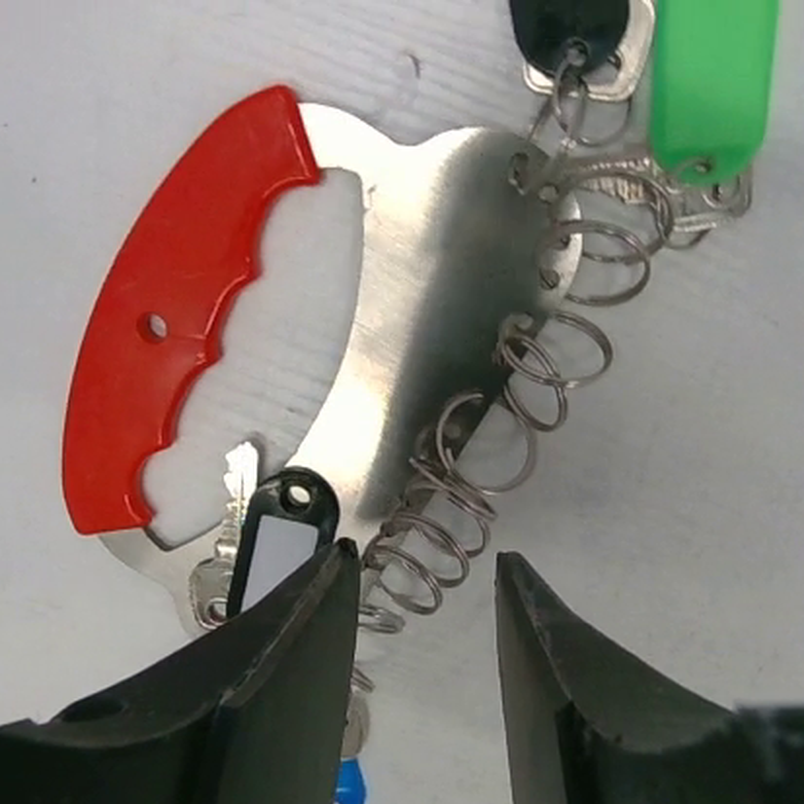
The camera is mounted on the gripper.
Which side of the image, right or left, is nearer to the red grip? left
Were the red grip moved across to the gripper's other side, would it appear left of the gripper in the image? no
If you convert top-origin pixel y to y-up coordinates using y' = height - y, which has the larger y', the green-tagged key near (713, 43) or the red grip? the green-tagged key
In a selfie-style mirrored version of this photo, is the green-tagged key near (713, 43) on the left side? yes
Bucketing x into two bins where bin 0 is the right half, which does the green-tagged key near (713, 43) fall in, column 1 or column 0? column 0
